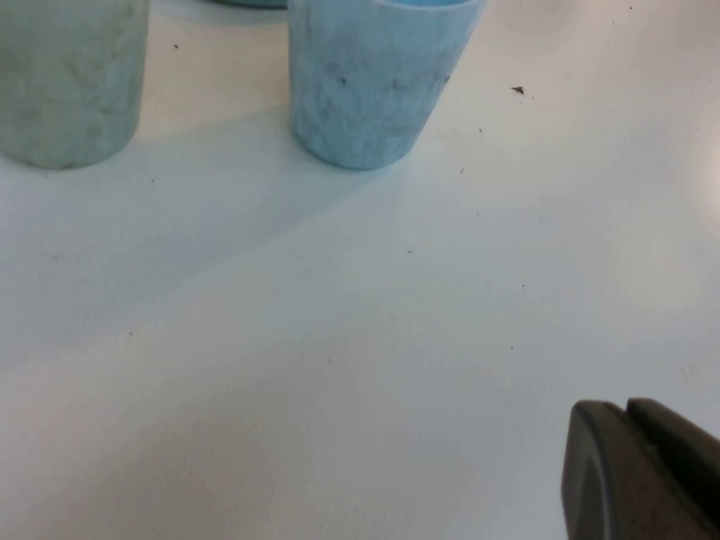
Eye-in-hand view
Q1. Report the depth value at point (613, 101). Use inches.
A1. 14.7

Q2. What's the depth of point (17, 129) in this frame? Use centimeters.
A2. 25.3

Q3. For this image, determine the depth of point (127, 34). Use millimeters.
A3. 232

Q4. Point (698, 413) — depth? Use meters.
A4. 0.252

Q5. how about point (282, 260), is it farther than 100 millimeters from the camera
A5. yes

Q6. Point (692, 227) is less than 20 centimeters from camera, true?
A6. no

